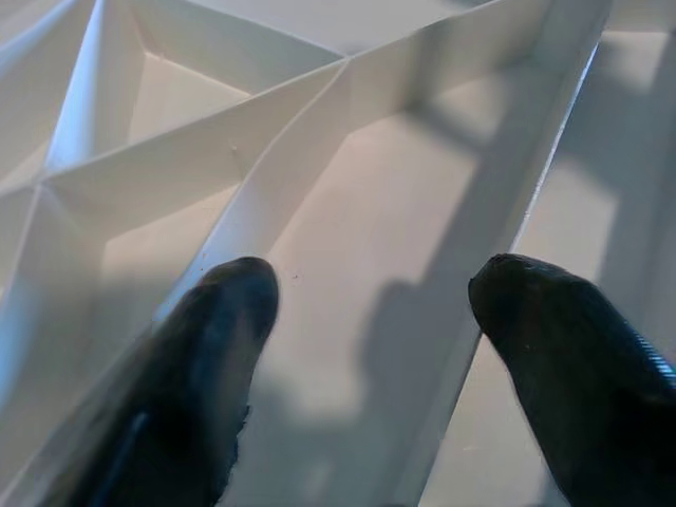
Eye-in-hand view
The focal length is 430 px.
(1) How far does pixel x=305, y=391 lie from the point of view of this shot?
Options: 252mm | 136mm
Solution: 136mm
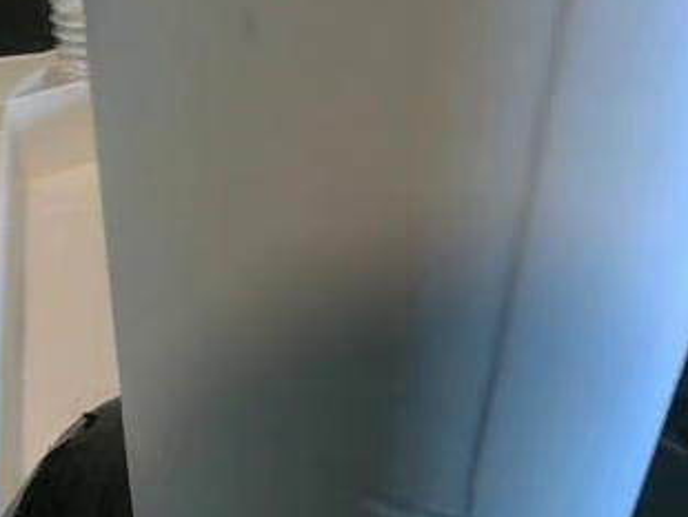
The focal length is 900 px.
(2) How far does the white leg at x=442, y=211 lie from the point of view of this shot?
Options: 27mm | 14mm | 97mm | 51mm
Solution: 51mm
